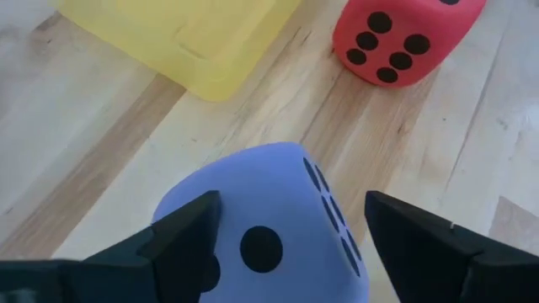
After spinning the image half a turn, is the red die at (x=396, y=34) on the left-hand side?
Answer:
Yes.
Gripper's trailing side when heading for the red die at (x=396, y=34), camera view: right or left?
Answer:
Left.
